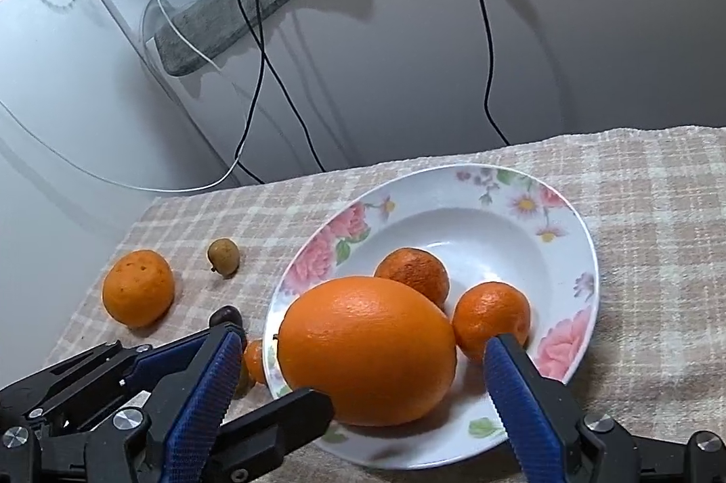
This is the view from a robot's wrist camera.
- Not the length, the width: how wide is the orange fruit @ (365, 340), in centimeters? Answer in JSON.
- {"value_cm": 7.3}
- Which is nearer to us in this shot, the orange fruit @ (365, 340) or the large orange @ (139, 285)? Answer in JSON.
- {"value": "orange fruit"}
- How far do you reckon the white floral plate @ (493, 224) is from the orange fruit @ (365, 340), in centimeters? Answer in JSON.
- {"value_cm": 11.5}
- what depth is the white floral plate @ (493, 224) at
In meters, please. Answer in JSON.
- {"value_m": 0.228}
